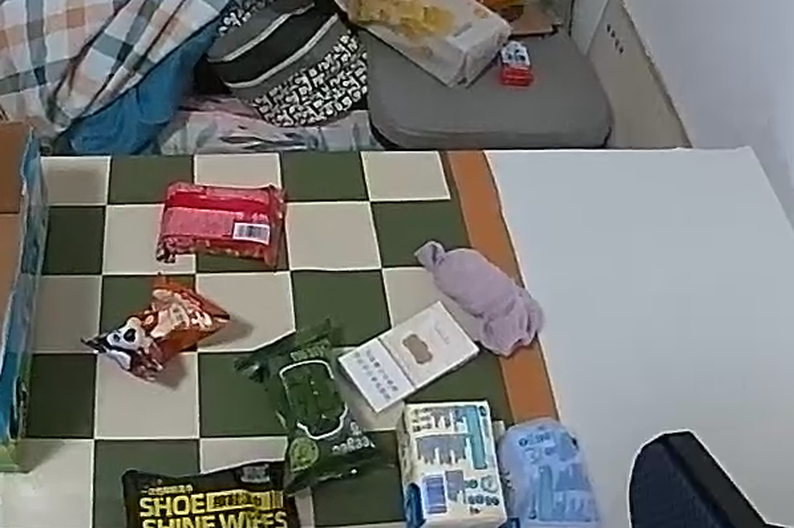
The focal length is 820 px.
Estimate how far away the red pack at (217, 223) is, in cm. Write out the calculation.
Actual size ≈ 10.0 cm
Edges: (161, 222), (284, 225)
Apparent size = sqrt((284 - 161)^2 + (225 - 222)^2) = 123 px
Distance = focal length * actual size / apparent size = 820 * 10.0 / 123 = 66.7 cm
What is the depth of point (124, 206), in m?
0.704
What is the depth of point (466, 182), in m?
0.750
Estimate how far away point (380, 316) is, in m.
0.654
